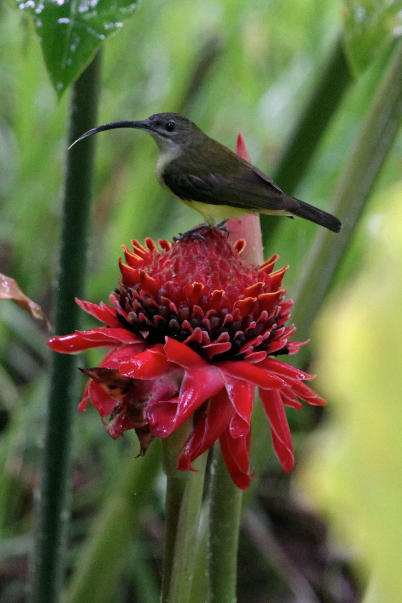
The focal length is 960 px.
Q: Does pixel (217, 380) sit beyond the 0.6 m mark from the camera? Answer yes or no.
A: No.
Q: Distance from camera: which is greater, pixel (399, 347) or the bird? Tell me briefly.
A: From the camera's viewpoint, the farther of pixel (399, 347) and the bird is the bird.
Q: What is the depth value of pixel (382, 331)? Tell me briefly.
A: The estimated depth of pixel (382, 331) from the camera is 0.228 m.
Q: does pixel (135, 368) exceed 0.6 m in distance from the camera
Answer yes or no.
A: No.
